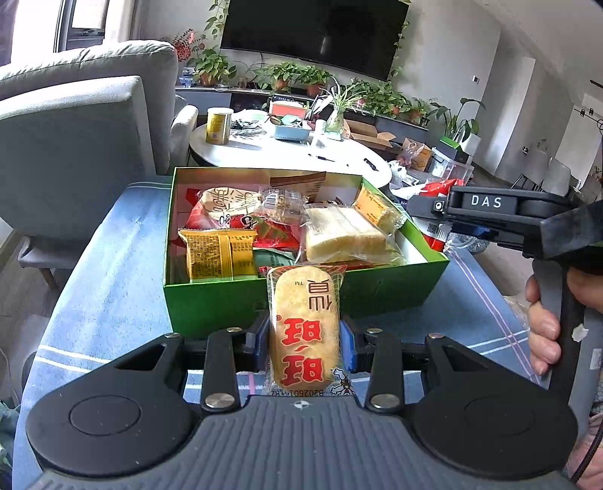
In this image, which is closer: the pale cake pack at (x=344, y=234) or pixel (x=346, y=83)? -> pale cake pack at (x=344, y=234)
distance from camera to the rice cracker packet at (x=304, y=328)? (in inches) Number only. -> 4.9
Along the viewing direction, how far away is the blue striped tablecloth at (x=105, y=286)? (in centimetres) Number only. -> 23.4
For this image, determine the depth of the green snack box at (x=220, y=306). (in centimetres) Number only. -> 20.1
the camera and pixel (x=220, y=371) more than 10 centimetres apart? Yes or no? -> no
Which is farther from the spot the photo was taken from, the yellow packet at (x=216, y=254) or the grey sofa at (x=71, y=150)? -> grey sofa
